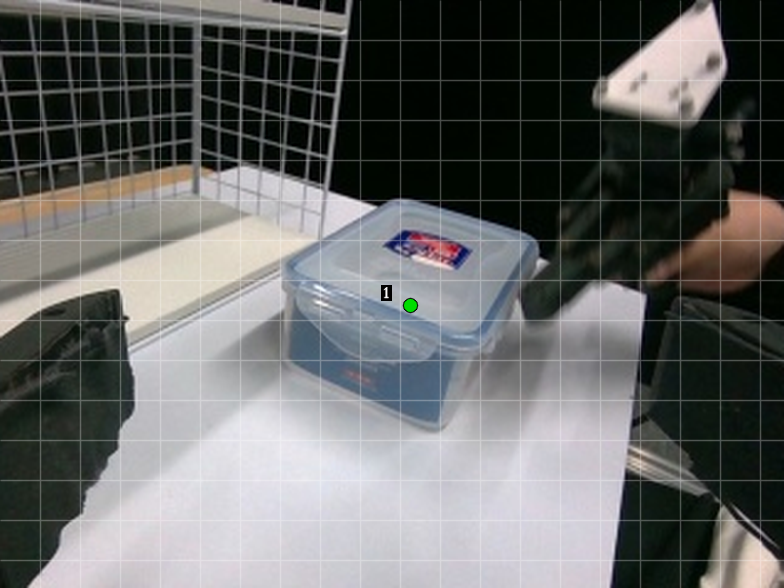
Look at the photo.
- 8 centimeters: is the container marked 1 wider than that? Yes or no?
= yes
